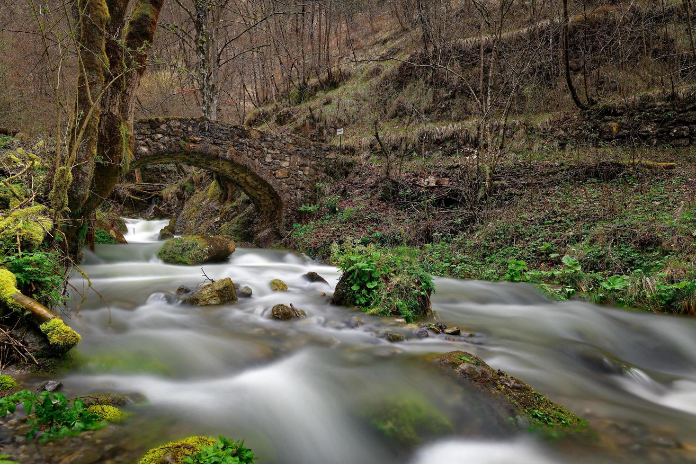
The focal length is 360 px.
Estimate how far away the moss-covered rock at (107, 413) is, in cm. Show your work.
Endpoints: (88, 408), (125, 417)
Real size ≈ 22.0 cm
Size in pixels = √((125 − 88)² + (417 − 408)²) = 38 px
Distance from the camera = focal length × real size ÷ size in pixels = 360 × 22.0 ÷ 38 = 208.4 cm
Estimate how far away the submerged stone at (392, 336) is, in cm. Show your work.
Endpoints: (380, 334), (404, 339)
Real size ≈ 23.6 cm
Size in pixels = √((404 − 380)² + (339 − 334)²) = 25 px
Distance from the camera = focal length × real size ÷ size in pixels = 360 × 23.6 ÷ 25 = 339.8 cm
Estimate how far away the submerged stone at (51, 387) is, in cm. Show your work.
Endpoints: (38, 386), (62, 386)
Real size ≈ 14.7 cm
Size in pixels = 62 − 38 = 24 px
Distance from the camera = focal length × real size ÷ size in pixels = 360 × 14.7 ÷ 24 = 220.5 cm
